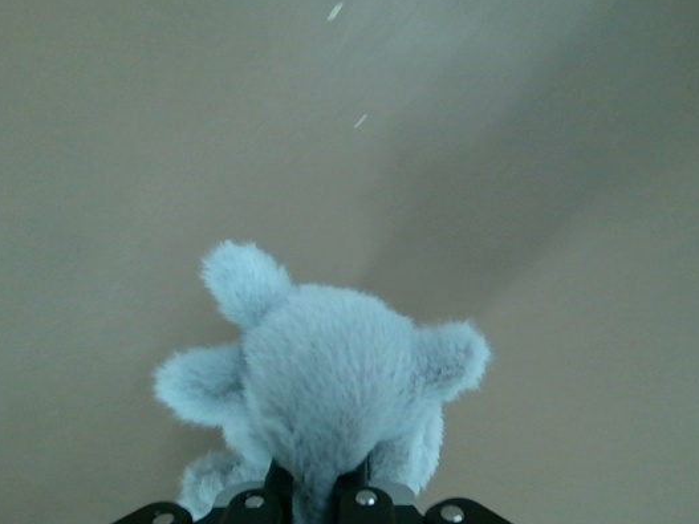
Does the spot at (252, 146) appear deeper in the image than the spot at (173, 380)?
yes
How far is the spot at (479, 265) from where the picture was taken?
~302 mm
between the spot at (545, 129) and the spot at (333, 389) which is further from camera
the spot at (545, 129)
